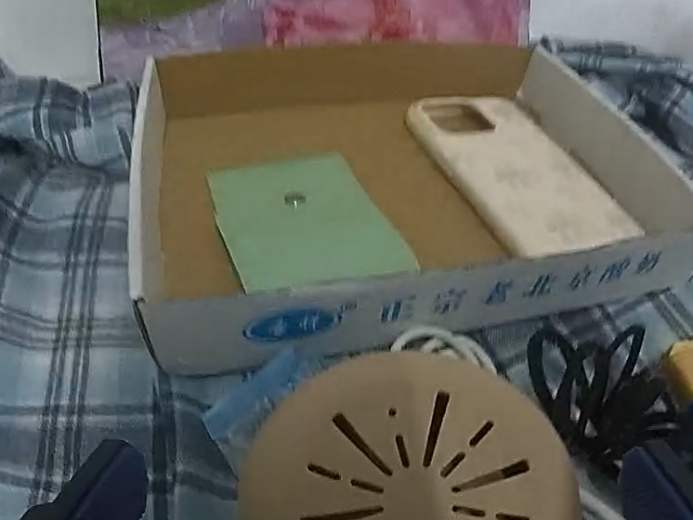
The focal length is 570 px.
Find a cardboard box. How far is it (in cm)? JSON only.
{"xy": [683, 247], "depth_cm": 21.7}
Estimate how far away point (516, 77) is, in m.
0.342
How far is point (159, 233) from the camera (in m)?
0.220
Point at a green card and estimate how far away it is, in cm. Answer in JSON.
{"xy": [307, 224], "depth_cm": 23.3}
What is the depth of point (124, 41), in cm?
30.9
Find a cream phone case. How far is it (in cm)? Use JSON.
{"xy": [520, 187], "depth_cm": 26.4}
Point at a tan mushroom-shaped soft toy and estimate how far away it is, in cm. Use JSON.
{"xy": [409, 512], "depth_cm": 11.5}
